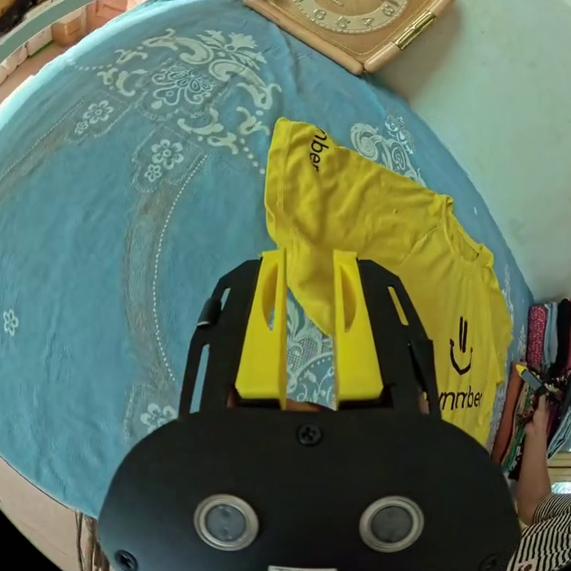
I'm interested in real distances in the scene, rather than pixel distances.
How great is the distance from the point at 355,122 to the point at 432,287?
461mm

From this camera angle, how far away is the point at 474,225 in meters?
0.689

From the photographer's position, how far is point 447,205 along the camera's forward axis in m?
0.567

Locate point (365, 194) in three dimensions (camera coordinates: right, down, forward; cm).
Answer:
(16.3, -18.4, 42.7)

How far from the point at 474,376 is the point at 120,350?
91.6cm

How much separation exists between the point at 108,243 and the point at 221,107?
0.292 meters

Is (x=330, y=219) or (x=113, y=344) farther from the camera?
(x=330, y=219)

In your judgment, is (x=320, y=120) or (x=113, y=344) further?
(x=320, y=120)

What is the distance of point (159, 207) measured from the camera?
27.3cm

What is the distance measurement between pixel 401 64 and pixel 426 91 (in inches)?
5.70

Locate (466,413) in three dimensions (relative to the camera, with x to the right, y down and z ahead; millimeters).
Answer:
(570, 440, 537)

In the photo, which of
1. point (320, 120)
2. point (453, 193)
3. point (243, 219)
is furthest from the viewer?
point (453, 193)

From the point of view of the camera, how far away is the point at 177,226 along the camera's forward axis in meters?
0.283

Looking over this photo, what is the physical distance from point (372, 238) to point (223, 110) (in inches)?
14.50

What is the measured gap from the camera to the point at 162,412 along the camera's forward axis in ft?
0.814

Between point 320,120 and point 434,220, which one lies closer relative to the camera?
point 320,120

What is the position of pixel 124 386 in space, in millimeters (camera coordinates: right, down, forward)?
(-199, 128, 233)

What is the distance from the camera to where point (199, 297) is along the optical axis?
28.8cm

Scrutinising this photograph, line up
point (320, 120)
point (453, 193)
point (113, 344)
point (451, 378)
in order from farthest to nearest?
point (453, 193), point (451, 378), point (320, 120), point (113, 344)

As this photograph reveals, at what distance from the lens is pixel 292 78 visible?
390 mm

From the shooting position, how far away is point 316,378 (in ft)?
1.128

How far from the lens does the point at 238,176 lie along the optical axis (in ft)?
1.067

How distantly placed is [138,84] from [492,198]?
140.0 cm
